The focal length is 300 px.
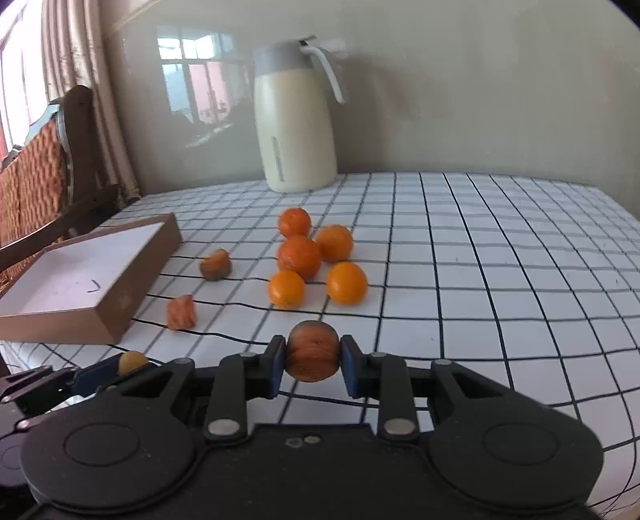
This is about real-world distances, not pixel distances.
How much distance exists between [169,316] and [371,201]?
321mm

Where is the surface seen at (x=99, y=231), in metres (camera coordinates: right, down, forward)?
(-0.353, -0.066, 0.394)

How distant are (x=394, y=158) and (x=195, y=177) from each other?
0.489 m

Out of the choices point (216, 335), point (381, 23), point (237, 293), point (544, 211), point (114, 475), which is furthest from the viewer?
point (381, 23)

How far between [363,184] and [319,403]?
16.22 inches

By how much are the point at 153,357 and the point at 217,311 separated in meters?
0.074

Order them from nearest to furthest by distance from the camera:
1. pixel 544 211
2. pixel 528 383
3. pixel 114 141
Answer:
pixel 528 383 → pixel 544 211 → pixel 114 141

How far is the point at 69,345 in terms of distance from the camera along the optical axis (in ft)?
0.781

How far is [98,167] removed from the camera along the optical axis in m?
0.658

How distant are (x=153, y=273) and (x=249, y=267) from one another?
0.123 metres

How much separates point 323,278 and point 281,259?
45 mm

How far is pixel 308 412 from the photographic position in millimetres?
166

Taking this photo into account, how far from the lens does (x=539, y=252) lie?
261mm

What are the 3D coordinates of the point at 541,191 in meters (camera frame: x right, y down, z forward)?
(0.400, -0.144, 0.402)

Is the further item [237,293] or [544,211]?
[544,211]

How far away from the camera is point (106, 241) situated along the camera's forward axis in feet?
1.300

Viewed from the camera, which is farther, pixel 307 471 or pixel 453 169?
pixel 453 169

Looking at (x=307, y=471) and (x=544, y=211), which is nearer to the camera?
(x=307, y=471)

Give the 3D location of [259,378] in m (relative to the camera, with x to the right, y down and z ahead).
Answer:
(-0.018, 0.034, 0.091)

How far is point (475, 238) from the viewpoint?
0.306m

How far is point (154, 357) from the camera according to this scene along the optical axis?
0.719ft

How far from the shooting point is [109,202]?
2.276 feet

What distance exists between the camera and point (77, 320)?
0.218 metres
